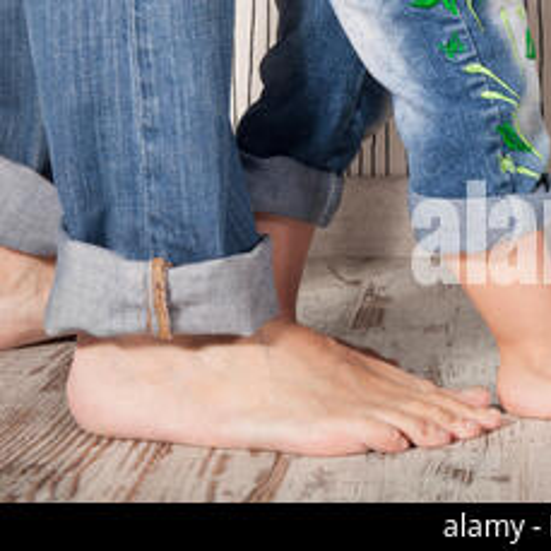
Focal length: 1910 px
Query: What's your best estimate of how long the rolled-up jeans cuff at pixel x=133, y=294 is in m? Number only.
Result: 0.127
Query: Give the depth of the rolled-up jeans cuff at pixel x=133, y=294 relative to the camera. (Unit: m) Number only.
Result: 1.080
